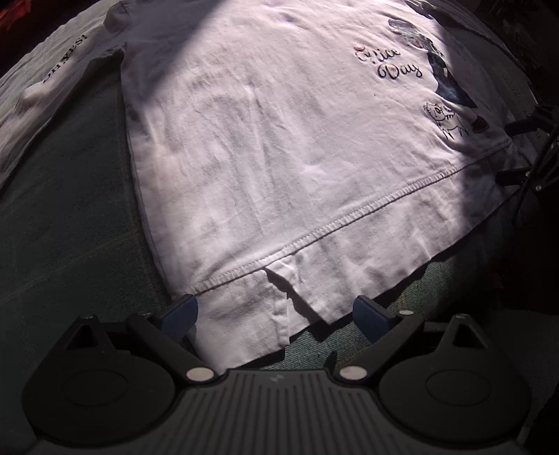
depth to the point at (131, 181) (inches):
6.9
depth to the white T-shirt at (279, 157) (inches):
7.2
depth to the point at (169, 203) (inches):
6.8
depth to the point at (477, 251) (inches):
7.3
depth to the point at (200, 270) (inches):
6.5
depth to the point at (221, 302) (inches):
6.4
